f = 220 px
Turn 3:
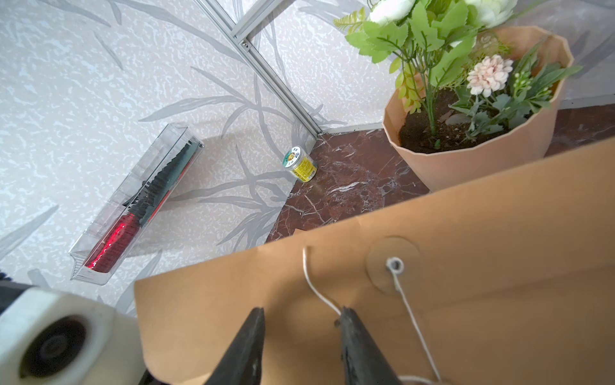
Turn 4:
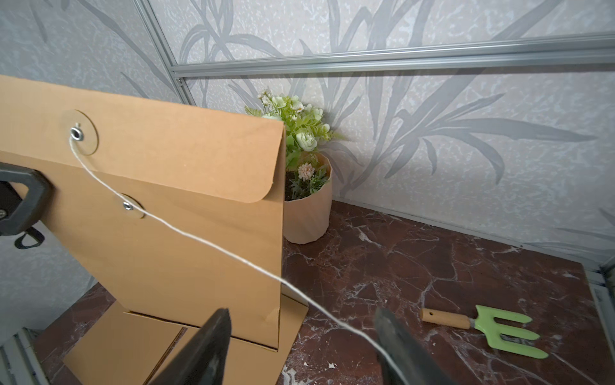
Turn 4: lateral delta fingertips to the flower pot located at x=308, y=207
Should be 0.6 inches right.
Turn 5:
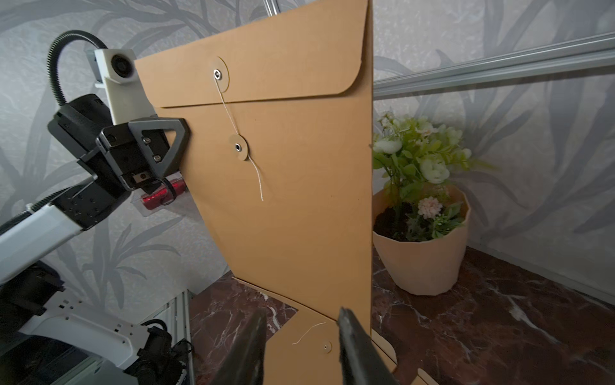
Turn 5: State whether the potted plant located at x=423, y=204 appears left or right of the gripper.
I'm going with right.
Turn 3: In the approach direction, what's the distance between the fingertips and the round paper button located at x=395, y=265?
The round paper button located at x=395, y=265: 0.3 inches.
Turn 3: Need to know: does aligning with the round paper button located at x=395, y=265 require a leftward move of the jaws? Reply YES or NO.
NO.
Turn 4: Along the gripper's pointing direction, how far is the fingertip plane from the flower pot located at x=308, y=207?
14.6 inches ahead.
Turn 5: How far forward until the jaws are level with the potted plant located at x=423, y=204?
The potted plant located at x=423, y=204: 12.5 inches.
